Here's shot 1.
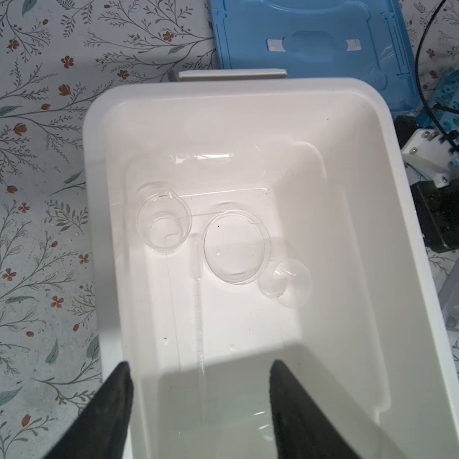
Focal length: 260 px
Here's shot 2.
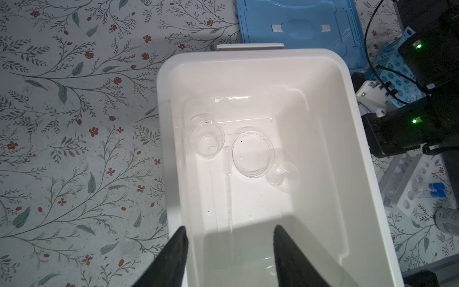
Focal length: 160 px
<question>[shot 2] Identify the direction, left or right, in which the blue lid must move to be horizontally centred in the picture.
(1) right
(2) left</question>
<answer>(2)</answer>
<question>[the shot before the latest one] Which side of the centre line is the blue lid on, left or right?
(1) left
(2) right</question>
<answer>(2)</answer>
